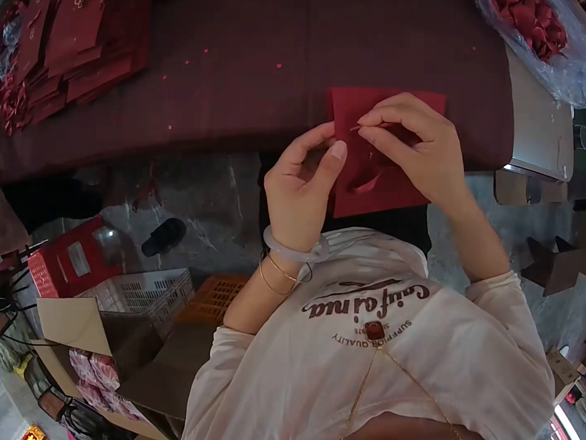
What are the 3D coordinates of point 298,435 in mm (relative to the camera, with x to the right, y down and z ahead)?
(3, 157, 134)

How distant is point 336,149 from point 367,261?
0.22 m

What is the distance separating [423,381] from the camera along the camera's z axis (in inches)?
6.15

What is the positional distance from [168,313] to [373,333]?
0.96 metres

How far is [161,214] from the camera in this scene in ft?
3.70

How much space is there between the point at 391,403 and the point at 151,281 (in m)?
1.41

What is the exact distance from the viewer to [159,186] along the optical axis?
1090 millimetres

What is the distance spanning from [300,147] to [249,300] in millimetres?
188

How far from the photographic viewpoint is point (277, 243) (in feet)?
0.77

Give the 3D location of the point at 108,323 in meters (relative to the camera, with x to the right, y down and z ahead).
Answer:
(-0.699, 0.377, 0.693)

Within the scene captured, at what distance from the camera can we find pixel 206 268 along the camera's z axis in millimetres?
1210

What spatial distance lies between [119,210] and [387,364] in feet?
4.71

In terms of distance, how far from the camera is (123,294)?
1.26 metres

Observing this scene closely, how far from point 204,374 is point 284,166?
0.23 m

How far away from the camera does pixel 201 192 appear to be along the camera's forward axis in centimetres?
107.3

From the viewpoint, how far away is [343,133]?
0.707ft

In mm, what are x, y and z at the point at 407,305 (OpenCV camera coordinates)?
(124, 91, 239)

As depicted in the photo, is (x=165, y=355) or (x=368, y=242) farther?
(x=165, y=355)

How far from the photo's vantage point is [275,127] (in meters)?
0.27
